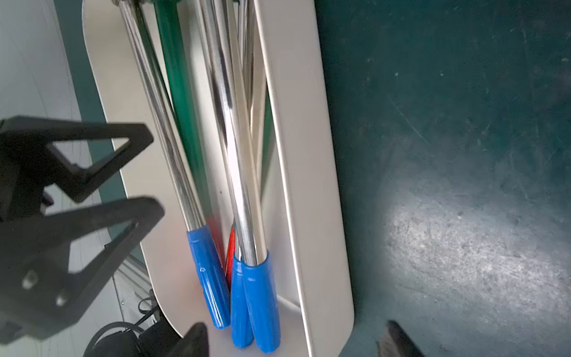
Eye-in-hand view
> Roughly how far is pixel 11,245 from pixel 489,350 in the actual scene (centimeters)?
29.2 centimeters
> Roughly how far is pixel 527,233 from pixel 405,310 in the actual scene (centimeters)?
10.8 centimeters
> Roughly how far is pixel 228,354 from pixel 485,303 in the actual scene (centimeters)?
25.5 centimeters
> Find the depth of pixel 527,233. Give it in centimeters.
18.2 centimeters
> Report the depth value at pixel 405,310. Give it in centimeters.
25.0 centimeters
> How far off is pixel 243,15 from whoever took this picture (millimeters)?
194 millimeters
